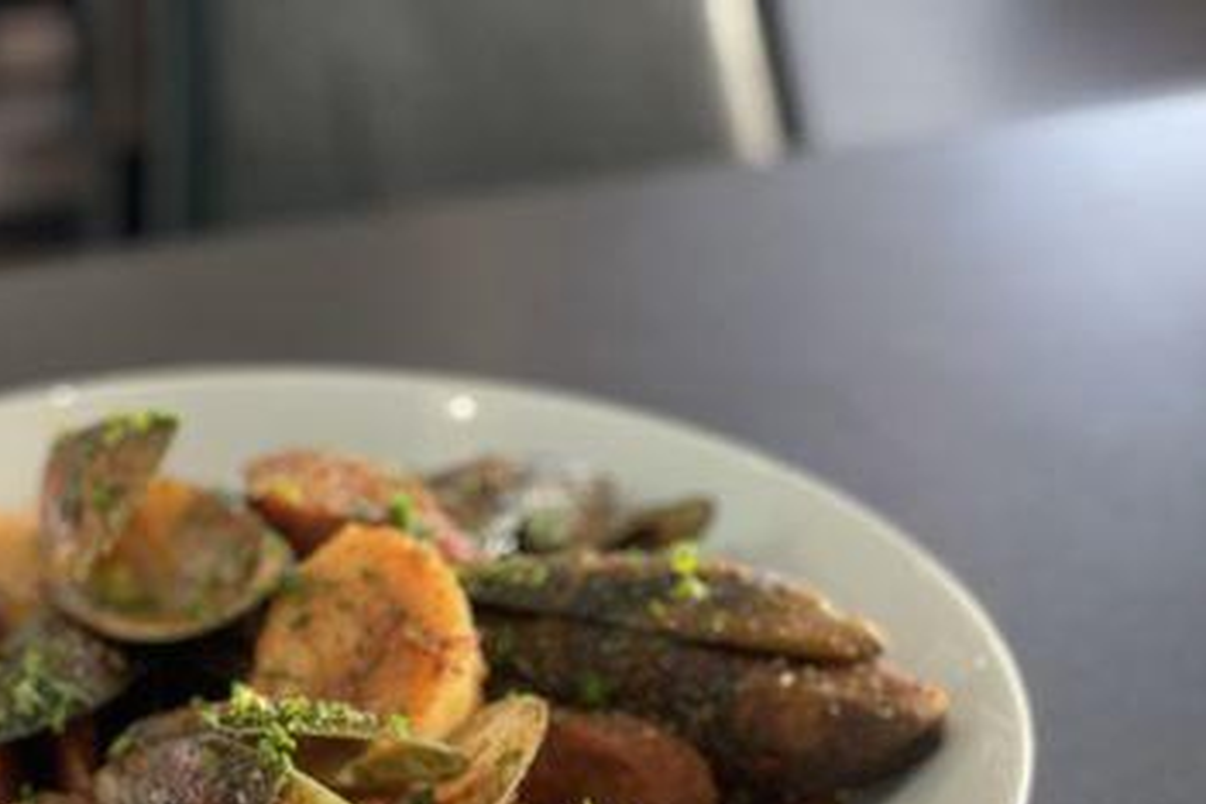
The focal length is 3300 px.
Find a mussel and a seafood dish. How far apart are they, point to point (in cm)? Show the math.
Mussel: at (733, 706), depth ≈ 60.1 cm
Seafood dish: at (276, 774), depth ≈ 54.7 cm
Offset in the image plane ≈ 8.4 cm
Depth offset = 60.1 − 54.7 = 5.4 cm
Distance = √(offset in the image plane² + depth offset²) = √(8.4² + 5.4²) = 10.0 cm
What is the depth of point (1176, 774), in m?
0.646
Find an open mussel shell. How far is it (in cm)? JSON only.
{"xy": [678, 603], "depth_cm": 60.6}
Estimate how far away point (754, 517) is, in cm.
67.9
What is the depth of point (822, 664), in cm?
60.2
